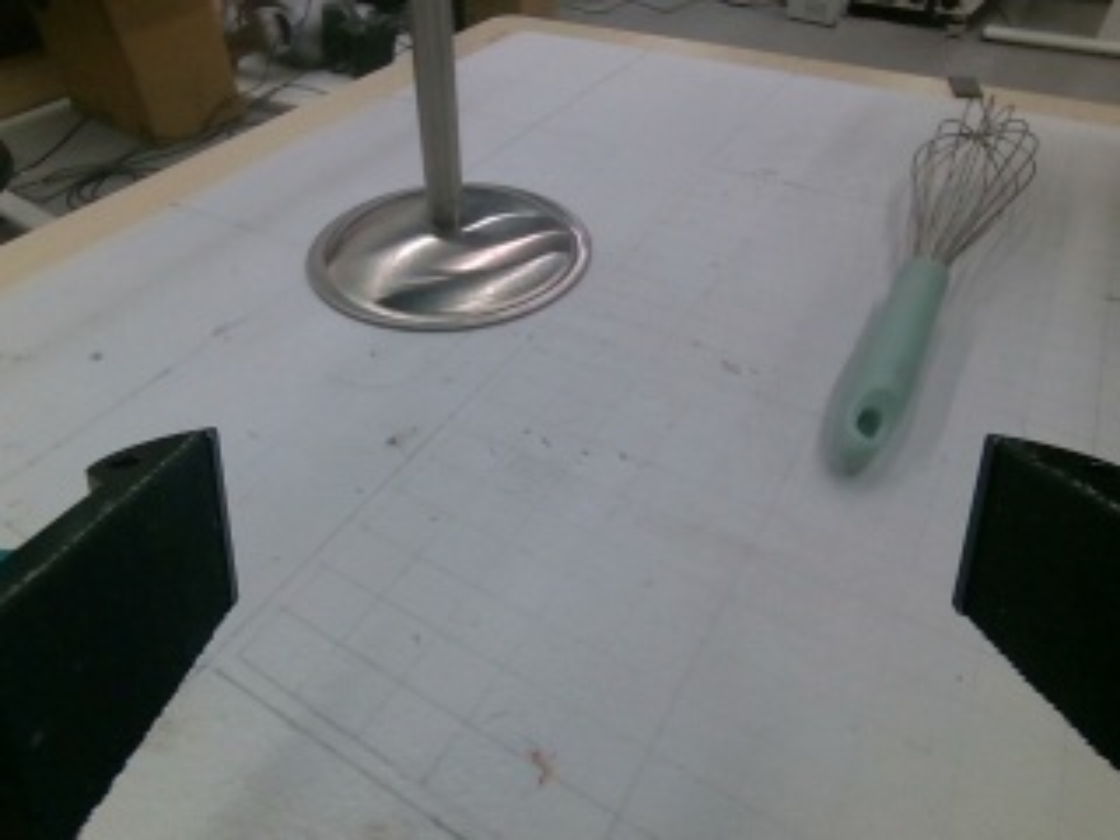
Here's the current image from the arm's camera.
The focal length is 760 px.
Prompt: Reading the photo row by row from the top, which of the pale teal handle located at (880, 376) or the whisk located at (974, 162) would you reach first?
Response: the whisk

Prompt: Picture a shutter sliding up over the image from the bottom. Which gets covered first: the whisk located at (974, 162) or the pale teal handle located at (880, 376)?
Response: the pale teal handle

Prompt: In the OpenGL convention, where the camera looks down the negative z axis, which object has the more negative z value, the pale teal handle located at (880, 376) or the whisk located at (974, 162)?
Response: the whisk

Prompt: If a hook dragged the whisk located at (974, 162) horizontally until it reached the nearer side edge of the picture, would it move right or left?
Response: right

